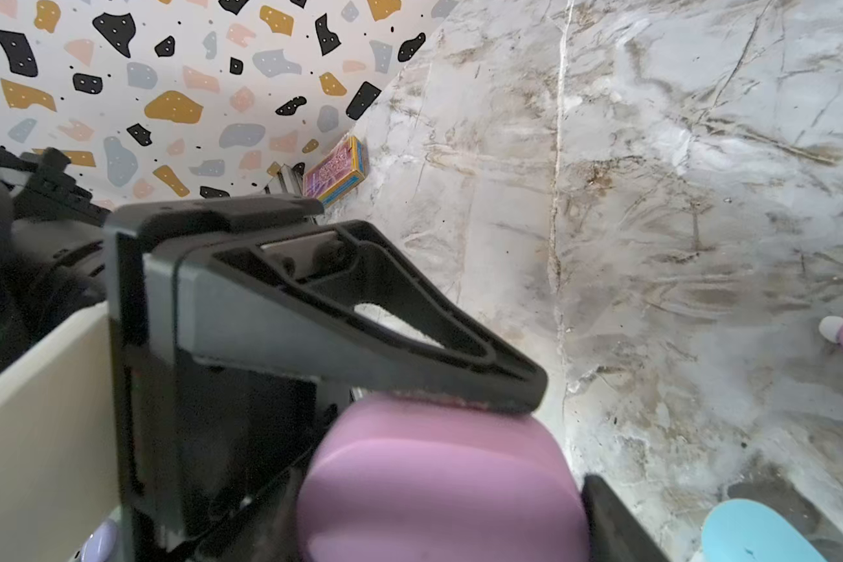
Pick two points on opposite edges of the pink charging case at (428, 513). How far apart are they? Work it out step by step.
True size ≈ 5.7 cm
Edges: (299, 496), (587, 535)
Size in the image = √((587 − 299)² + (535 − 496)²) = 291 px
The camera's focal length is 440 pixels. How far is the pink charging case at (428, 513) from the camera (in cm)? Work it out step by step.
Distance = focal length × true size / size in the image = 440 × 5.7 / 291 = 8.6 cm
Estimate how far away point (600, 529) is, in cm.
8.2
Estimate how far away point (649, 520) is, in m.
0.24
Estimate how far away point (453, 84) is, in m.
0.49
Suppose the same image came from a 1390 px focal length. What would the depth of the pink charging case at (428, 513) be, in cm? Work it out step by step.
Distance = focal length × true size / size in the image = 1390 × 5.7 / 291 = 27.2 cm
